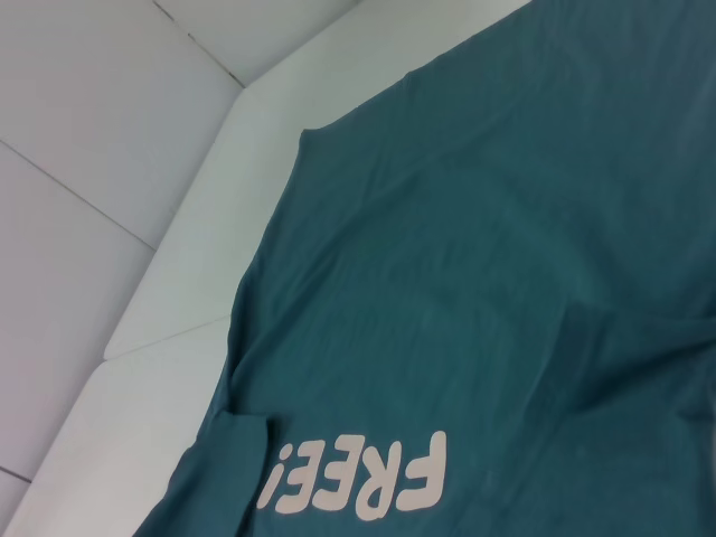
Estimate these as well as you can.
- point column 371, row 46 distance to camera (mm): 927
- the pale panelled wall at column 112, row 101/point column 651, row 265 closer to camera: point column 651, row 265
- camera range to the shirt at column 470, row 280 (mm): 482
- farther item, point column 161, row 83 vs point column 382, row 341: point column 161, row 83
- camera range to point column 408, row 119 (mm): 707
